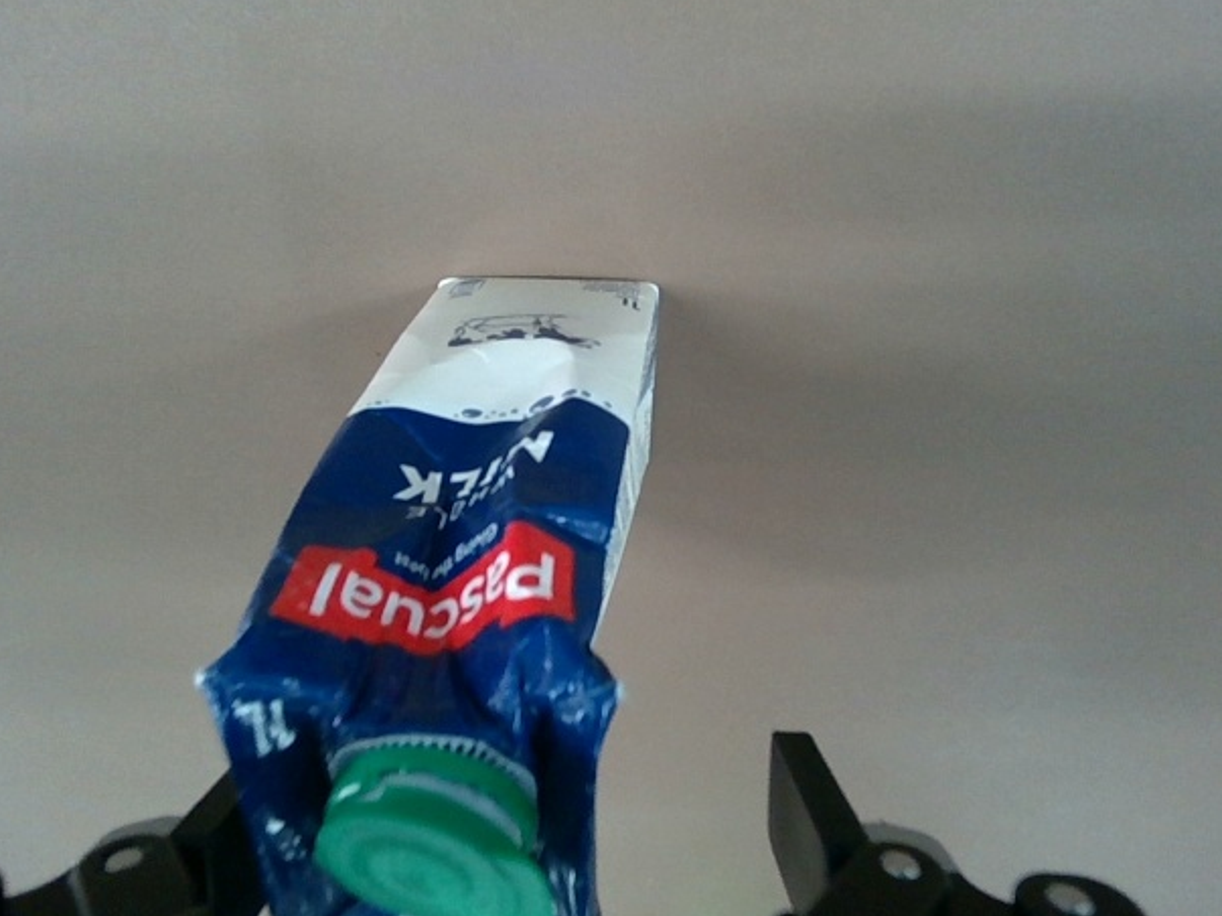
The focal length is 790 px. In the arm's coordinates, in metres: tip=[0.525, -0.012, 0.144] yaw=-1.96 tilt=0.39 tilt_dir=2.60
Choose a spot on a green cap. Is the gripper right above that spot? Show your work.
Green cap: at (428, 825)
Going straight down, the gripper lands at: (590, 436)
Gap right in the picture ~ -0.008 m
Gap up in the picture ~ 0.042 m (measured parallel to the ground, though from here the point appears below the landing spot)
Picture right, in the arm's axes = (cos(yaw), sin(yaw)) = (cos(-1.96), sin(-1.96)) = (-0.379, -0.925)
Picture up, in the arm's axes = (-sin(yaw), cos(yaw)) = (0.925, -0.379)
Move = gap right * picture right + gap up * picture up = -0.008 * (-0.379, -0.925) + 0.042 * (0.925, -0.379) = (0.042, -0.009) m
Target = tip + move = (0.525, -0.012) + (0.042, -0.009) = (0.567, -0.021) m
Distance to move = sqrt(0.042**2 + (-0.009)**2) = 0.043 m
Lined up (within 0.02 m)? 0.043 >= 0.02, so no
